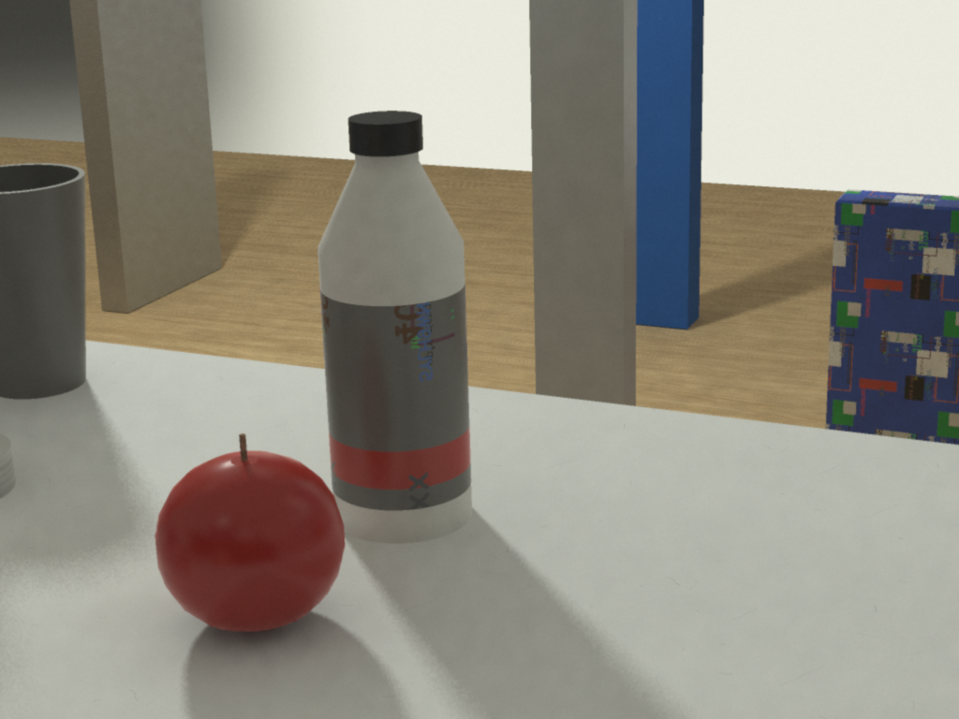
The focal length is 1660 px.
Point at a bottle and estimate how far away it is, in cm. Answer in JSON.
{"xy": [395, 343], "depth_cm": 66.6}
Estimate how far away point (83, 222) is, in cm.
87.3
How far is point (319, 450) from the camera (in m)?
0.80
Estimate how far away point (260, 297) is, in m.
4.24
